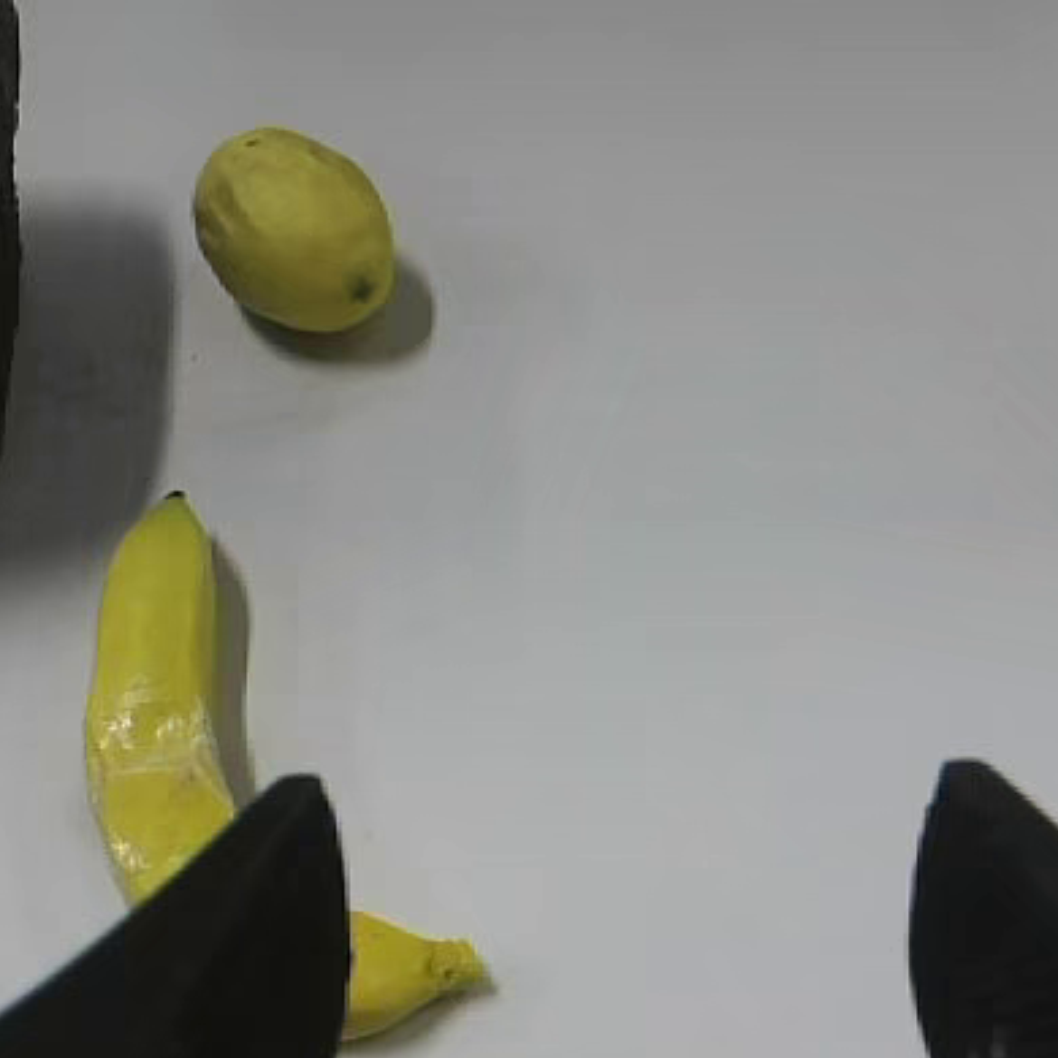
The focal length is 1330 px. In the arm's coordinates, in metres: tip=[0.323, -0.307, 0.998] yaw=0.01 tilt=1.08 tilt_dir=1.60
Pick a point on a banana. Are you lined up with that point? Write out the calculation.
Banana: pixel (161, 717)
Going straight down, the gripper lands: below the picture
Error right in the picture ≈ -0.128 m
Error up in the picture ≈ 0.140 m
Picture right, in the arm's axes = (cos(yaw), sin(yaw)) = (cos(0.01), sin(0.01)) = (1.000, 0.010)
Picture up, in the arm's axes = (-sin(yaw), cos(yaw)) = (-0.010, 1.000)
Move = error right · picture right + error up · picture up = -0.128 · (1.000, 0.010) + 0.140 · (-0.010, 1.000) = (-0.129, 0.139) m
Target = tip + move = (0.323, -0.307) + (-0.129, 0.139) = (0.194, -0.168) m
Distance to move = √((-0.129)² + 0.139²) = 0.190 m
Lined up (within 0.02 m)? 0.190 ≥ 0.02, so no
